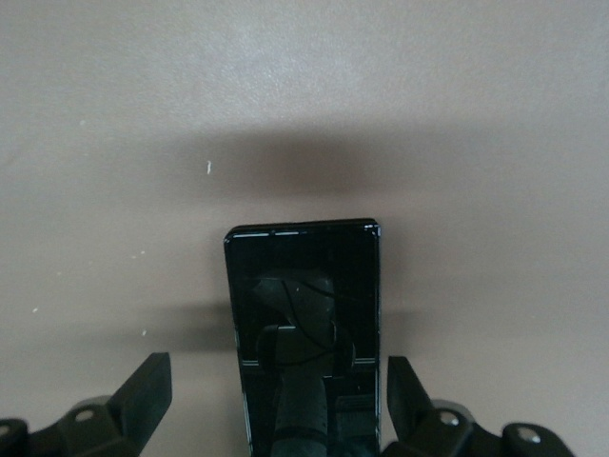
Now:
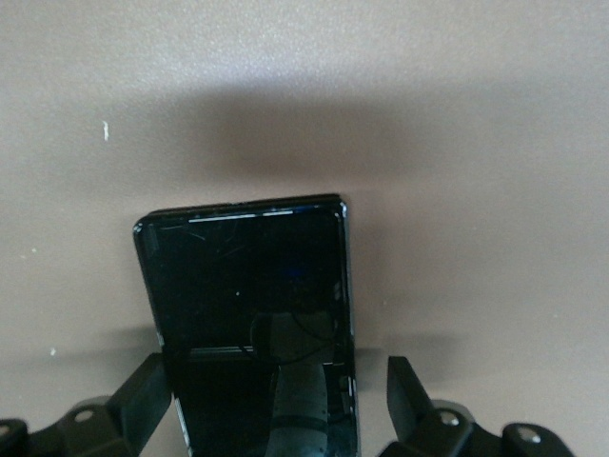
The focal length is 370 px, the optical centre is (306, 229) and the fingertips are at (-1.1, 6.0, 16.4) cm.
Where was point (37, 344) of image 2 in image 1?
[133, 325]
